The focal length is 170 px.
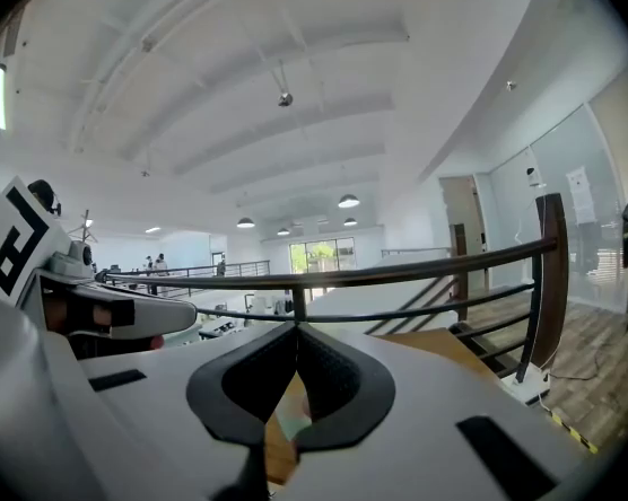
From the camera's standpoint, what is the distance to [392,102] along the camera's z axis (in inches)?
87.27

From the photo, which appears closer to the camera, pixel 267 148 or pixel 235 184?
pixel 267 148

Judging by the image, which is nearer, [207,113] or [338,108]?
[207,113]

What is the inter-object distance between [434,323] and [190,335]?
96.78 inches

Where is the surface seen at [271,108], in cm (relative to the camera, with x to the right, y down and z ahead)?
(-65.1, -227.7, 215.9)

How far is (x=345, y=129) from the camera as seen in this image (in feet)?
9.283

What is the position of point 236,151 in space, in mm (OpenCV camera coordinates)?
(-1555, -2001, 2910)

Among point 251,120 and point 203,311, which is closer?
point 203,311

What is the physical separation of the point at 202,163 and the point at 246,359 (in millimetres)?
4192

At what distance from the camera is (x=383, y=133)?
2986 millimetres

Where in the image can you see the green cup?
(298, 423)

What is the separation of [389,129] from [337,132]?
1078 millimetres

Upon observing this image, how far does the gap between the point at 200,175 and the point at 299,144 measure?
2.444 meters

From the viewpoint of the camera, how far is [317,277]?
80.8 cm

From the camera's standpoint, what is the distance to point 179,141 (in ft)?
7.228

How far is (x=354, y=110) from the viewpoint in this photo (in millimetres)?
2426

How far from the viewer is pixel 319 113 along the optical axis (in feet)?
7.989

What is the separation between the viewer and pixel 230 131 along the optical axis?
241.6 centimetres
